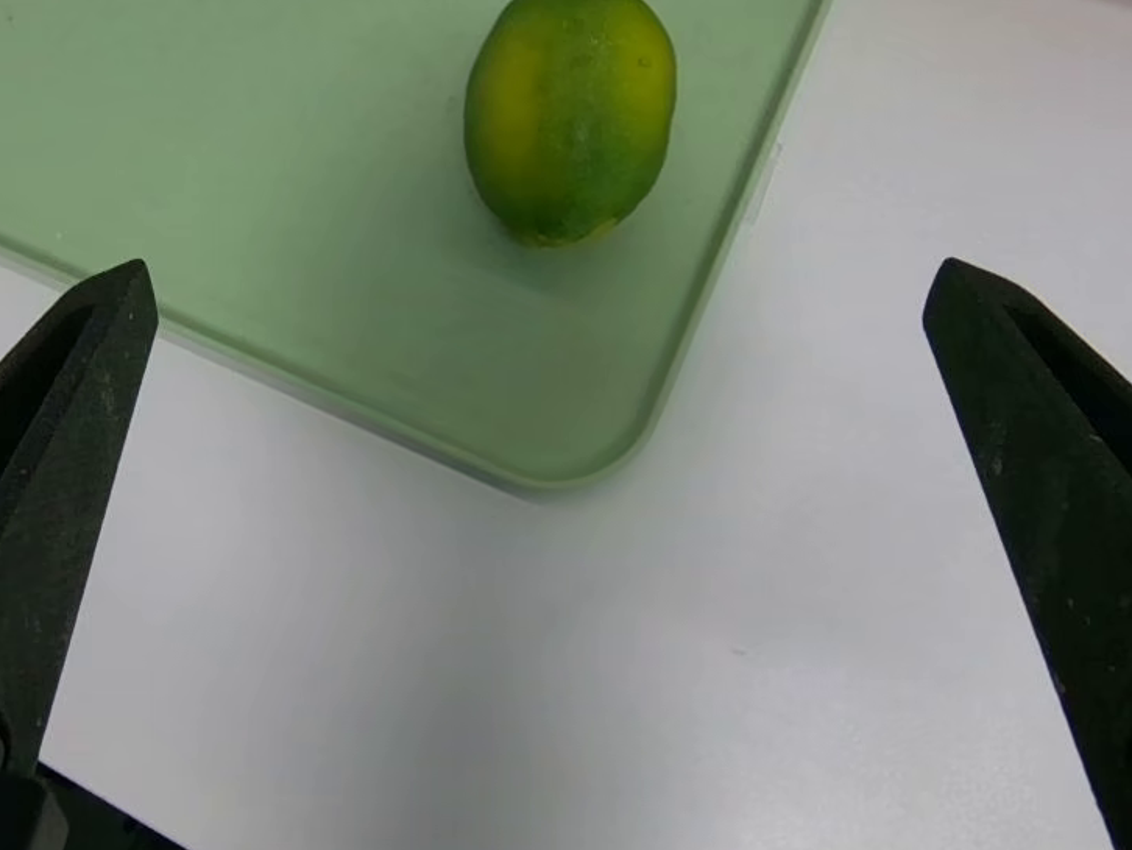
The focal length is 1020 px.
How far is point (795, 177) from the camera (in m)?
0.335
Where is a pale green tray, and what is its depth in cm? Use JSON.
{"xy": [192, 35], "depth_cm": 38.3}
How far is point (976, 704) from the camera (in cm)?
28.7
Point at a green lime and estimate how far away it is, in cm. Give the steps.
Location: (571, 108)
Edges: (465, 104), (672, 116)
Apparent size = √((672 − 465)² + (116 − 104)²) = 207 px
Physical size ≈ 6.1 cm
Depth = focal length × physical size / apparent size = 1020 × 6.1 / 207 = 30.1 cm
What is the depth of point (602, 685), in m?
0.304
